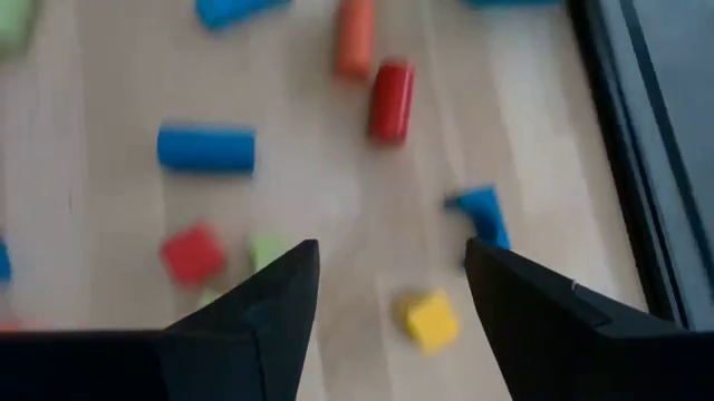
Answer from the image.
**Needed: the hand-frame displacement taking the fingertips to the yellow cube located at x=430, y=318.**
right: 1.6 inches, down: 4.2 inches and forward: 4.3 inches

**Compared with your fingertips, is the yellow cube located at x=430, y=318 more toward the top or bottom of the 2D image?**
bottom

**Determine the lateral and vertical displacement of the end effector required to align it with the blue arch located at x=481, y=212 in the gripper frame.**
right: 3.3 inches and down: 1.9 inches

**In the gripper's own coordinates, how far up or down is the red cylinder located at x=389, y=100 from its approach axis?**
up: 1.2 inches

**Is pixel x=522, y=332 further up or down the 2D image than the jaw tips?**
down

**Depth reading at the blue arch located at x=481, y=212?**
about 10.9 inches

